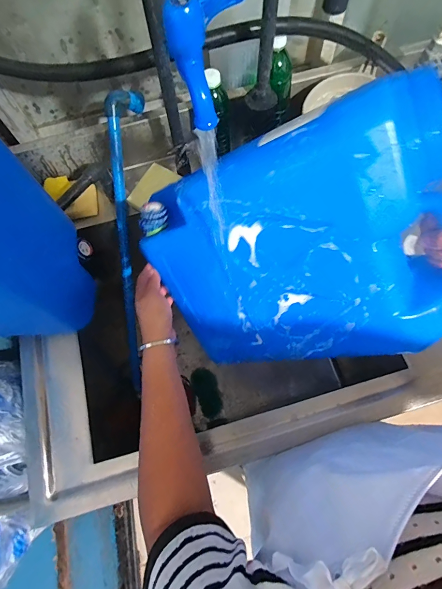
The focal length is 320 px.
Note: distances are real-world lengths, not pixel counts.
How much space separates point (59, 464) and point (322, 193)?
54.5 cm

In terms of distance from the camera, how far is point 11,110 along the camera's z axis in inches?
25.43

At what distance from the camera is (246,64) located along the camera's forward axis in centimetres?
58.3

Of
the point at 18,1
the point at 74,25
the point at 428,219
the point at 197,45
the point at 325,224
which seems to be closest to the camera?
the point at 197,45

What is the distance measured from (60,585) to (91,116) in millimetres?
1160

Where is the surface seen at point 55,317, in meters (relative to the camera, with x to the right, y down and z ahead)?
(-0.257, 0.036, 0.497)

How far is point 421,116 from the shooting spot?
299mm

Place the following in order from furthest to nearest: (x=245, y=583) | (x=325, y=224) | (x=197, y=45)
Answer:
(x=325, y=224) > (x=197, y=45) > (x=245, y=583)

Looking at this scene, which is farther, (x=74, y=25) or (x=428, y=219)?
(x=74, y=25)

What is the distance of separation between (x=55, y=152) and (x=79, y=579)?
3.672ft

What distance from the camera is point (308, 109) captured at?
0.639 meters

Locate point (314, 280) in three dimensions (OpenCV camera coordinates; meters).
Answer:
(0.117, -0.018, 0.400)

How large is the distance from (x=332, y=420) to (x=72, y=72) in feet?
2.219

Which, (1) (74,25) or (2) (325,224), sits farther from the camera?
(1) (74,25)

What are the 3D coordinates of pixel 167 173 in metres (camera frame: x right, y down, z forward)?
(-0.107, -0.239, 0.633)

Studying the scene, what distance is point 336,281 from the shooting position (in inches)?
15.42

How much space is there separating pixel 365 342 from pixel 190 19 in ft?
1.286

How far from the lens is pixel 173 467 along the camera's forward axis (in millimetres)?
364

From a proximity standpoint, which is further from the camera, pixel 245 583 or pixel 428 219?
pixel 428 219

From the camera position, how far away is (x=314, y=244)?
37.5 cm

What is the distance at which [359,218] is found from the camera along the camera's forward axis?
342 mm

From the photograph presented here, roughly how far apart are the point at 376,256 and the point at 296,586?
306 mm

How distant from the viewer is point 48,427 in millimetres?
526
